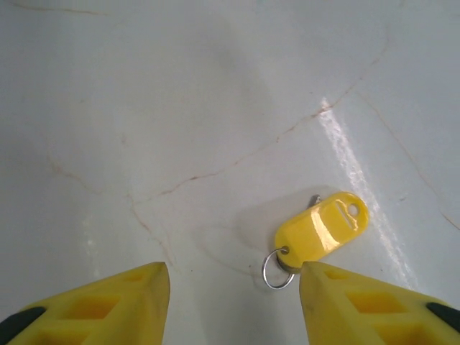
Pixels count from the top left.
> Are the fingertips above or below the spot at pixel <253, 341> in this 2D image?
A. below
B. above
B. above
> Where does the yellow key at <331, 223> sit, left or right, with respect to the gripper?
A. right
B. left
A. right
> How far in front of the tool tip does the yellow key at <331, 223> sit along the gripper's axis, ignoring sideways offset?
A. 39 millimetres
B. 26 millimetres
A. 39 millimetres
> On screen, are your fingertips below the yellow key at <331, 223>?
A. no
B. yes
B. yes
